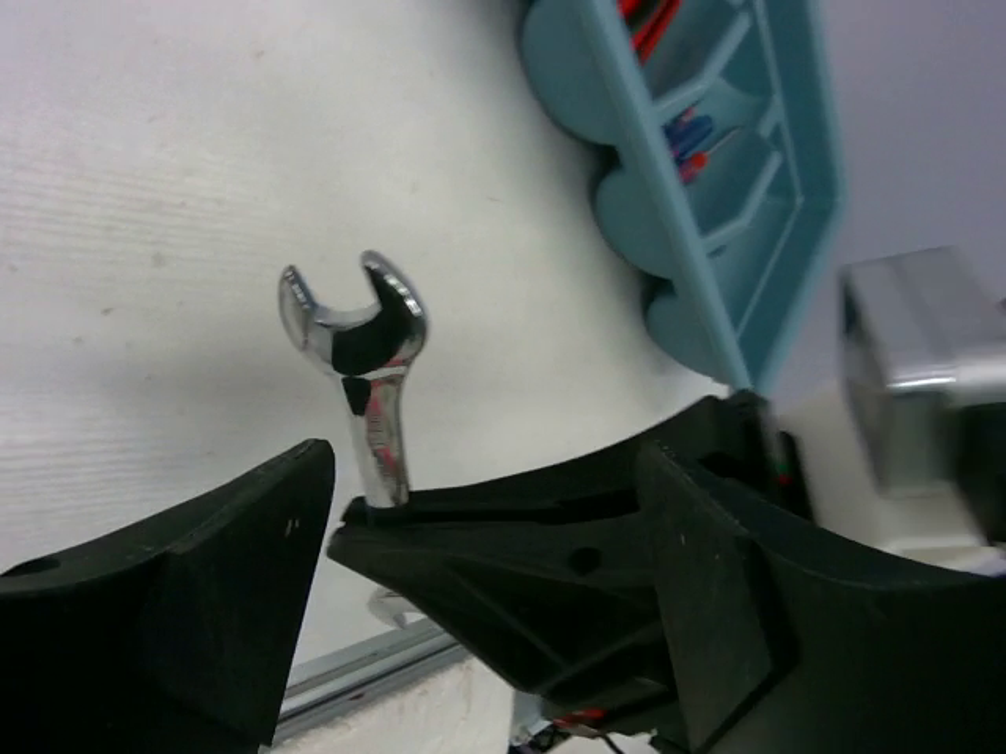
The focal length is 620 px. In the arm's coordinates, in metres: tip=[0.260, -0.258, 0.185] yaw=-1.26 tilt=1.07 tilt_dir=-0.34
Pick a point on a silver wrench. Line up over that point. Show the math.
Silver wrench: pixel (365, 369)
Spot straight below the gripper: (397, 435)
Offset right in the image ≈ -0.015 m
Offset up in the image ≈ 0.019 m
Image right, in the arm's axes = (cos(yaw), sin(yaw)) = (cos(-1.26), sin(-1.26)) = (0.306, -0.952)
Image up, in the arm's axes = (-sin(yaw), cos(yaw)) = (0.952, 0.306)
Move = offset right · image right + offset up · image up = -0.015 · (0.306, -0.952) + 0.019 · (0.952, 0.306) = (0.013, 0.020) m
Goal = tip + move = (0.260, -0.258) + (0.013, 0.020) = (0.273, -0.238) m
Distance to move = √(0.013² + 0.020²) = 0.024 m
Already lined up (within 0.02 m)? 0.024 ≥ 0.02, so no
